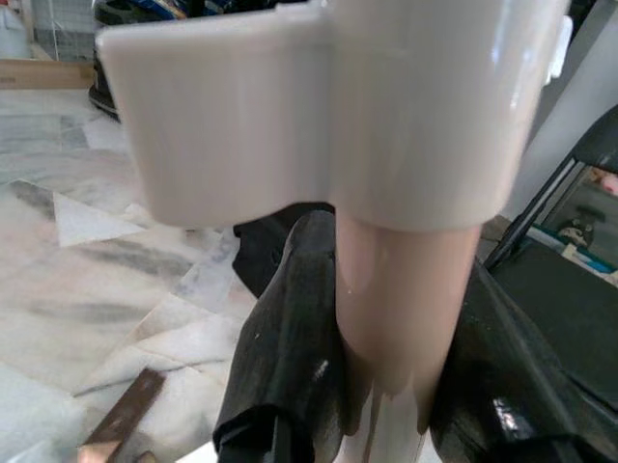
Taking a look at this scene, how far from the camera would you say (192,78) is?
56 mm

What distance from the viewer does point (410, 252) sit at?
0.06 m

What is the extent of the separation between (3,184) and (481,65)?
4.361ft

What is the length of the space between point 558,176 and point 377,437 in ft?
2.45

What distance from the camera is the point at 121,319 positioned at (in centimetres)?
82.3

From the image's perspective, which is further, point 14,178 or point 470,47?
point 14,178

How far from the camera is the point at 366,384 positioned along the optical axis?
60 mm

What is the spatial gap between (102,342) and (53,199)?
0.51 m

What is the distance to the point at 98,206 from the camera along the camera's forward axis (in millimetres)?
1086

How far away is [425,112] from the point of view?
0.05 m

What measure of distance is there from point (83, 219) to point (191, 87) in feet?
3.72

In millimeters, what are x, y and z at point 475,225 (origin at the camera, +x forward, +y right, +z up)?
(62, 26, 0)

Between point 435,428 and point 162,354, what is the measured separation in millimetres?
820

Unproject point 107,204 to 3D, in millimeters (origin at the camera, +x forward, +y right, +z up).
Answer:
(1104, -576, 65)

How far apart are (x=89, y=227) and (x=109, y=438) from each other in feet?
1.93

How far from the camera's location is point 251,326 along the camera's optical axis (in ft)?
0.21

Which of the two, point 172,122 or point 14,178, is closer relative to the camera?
point 172,122

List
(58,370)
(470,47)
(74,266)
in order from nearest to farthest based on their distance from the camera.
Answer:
(470,47)
(58,370)
(74,266)

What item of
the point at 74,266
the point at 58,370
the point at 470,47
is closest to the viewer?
the point at 470,47

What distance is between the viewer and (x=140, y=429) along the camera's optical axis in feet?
2.17

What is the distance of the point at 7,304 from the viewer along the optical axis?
0.79 metres

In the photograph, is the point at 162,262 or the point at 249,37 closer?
the point at 249,37

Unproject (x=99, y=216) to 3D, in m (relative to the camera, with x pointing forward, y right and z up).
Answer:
(1.055, -0.572, 0.028)
